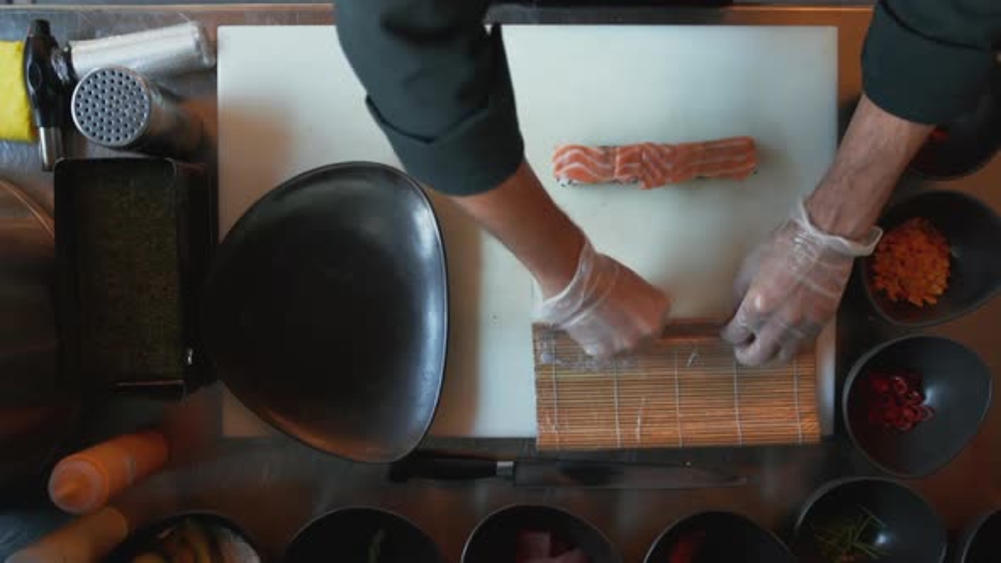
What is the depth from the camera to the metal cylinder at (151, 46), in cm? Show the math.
Opposite edges: (71, 63), (210, 43)
Actual size parallel to the image plane ≈ 18.8 cm
Size in the image = √((210 − 71)² + (63 − 43)²) = 140 px
Focal length ≈ 760 px
Depth = focal length × actual size / size in the image = 760 × 18.8 / 140 = 102.1 cm
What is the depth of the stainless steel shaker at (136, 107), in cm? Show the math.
Opposite edges: (71, 94), (204, 138)
Actual size parallel to the image plane ≈ 17.1 cm
Size in the image = √((204 − 71)² + (138 − 94)²) = 140 px
Depth = focal length × actual size / size in the image = 760 × 17.1 / 140 = 92.8 cm
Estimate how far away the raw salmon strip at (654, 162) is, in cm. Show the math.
Opposite edges: (552, 168), (758, 159)
Actual size parallel to the image plane ≈ 26.5 cm
Size in the image = √((758 − 552)² + (168 − 159)²) = 206 px
Depth = focal length × actual size / size in the image = 760 × 26.5 / 206 = 97.8 cm
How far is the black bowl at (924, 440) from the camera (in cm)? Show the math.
Opposite edges: (841, 405), (990, 405)
Actual size parallel to the image plane ≈ 19.7 cm
Size in the image = 990 − 841 = 149 px
Depth = focal length × actual size / size in the image = 760 × 19.7 / 149 = 100.5 cm
